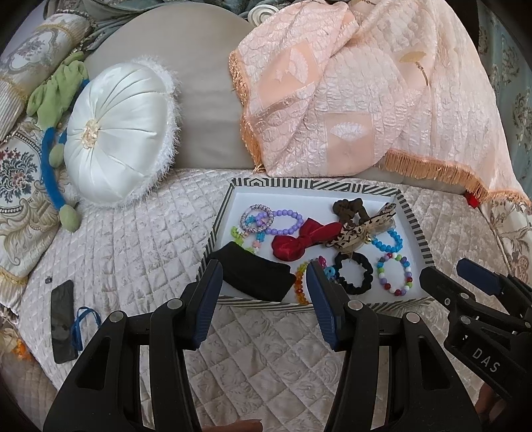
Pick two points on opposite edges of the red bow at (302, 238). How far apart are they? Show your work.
True size ≈ 9.7 cm
Edge pixels: (273, 254), (333, 222)
Apparent size = √((333 - 273)² + (254 - 222)²) = 68 px
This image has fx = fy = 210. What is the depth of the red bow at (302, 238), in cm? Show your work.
Distance = focal length · true size / apparent size = 210 · 9.7 / 68 = 30.0 cm
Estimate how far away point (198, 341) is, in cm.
6.7
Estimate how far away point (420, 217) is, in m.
0.33
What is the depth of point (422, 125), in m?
0.30
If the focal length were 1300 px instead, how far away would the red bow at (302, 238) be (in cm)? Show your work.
Distance = focal length · true size / apparent size = 1300 · 9.7 / 68 = 185.4 cm
